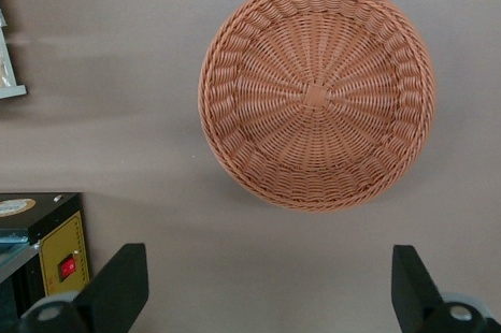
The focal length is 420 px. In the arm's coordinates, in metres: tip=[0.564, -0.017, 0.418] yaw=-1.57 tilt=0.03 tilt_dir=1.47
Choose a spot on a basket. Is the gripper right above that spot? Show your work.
Basket: at (316, 87)
Where the gripper would land: (302, 107)
Offset right in the picture ≈ 0.019 m
Offset up in the picture ≈ 0.026 m
Picture right, in the arm's axes = (cos(yaw), sin(yaw)) = (cos(-1.57), sin(-1.57)) = (0.001, -1.000)
Picture up, in the arm's axes = (-sin(yaw), cos(yaw)) = (1.000, 0.001)
Move = offset right × picture right + offset up × picture up = 0.019 × (0.001, -1.000) + 0.026 × (1.000, 0.001) = (0.026, -0.019) m
New position = tip + move = (0.564, -0.017) + (0.026, -0.019) = (0.590, -0.036) m
Length of the move = √(0.026² + (-0.019)²) = 0.032 m
Lined up (within 0.02 m)? 0.032 ≥ 0.02, so no
